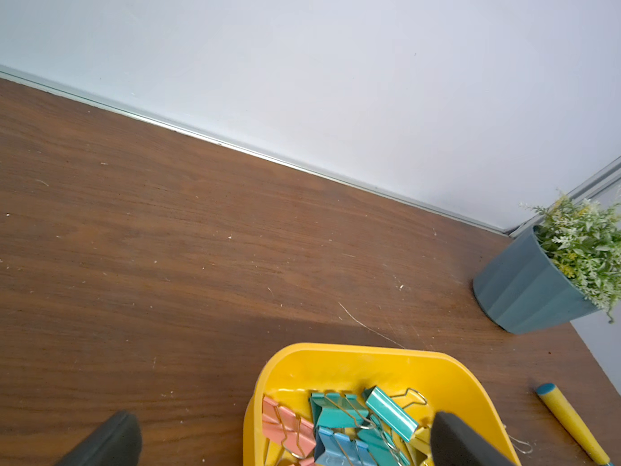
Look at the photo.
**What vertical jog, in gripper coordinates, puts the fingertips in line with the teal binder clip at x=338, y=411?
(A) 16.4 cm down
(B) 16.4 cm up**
(A)

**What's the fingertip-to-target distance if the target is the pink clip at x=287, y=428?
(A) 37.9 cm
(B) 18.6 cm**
(B)

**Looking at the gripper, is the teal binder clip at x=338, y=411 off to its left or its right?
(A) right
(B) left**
(A)

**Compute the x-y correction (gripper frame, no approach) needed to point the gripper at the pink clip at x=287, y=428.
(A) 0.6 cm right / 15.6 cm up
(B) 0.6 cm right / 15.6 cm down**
(B)

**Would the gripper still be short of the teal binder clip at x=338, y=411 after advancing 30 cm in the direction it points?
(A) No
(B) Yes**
(A)

